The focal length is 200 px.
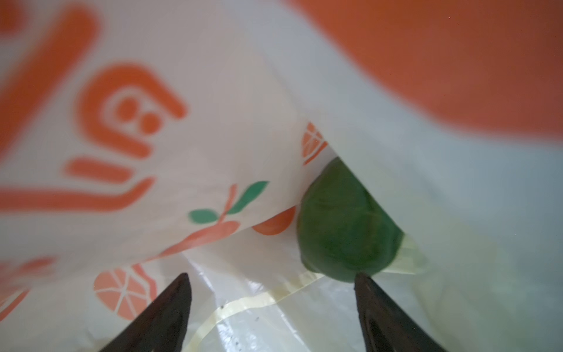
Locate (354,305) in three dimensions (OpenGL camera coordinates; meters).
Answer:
(0.061, -0.098, -0.154)

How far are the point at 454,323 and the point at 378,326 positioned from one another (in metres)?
0.114

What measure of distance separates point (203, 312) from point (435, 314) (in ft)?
0.615

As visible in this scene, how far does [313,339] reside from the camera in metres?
0.158

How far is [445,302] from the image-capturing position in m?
0.140

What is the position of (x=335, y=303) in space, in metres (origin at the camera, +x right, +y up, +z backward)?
(0.048, -0.099, -0.157)

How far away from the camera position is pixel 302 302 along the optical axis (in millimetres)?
163

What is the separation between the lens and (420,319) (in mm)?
143

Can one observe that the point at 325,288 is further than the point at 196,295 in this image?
No

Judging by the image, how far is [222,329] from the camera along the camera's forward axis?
0.176m

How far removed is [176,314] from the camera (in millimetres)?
80

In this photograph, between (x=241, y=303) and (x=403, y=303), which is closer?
(x=403, y=303)

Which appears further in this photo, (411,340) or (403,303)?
(403,303)

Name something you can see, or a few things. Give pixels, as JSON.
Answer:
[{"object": "green fruit", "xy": [344, 219]}]

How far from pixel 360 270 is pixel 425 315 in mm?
71

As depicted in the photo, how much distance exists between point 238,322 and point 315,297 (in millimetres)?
72

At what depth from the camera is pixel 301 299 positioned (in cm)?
16.4

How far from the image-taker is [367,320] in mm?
83
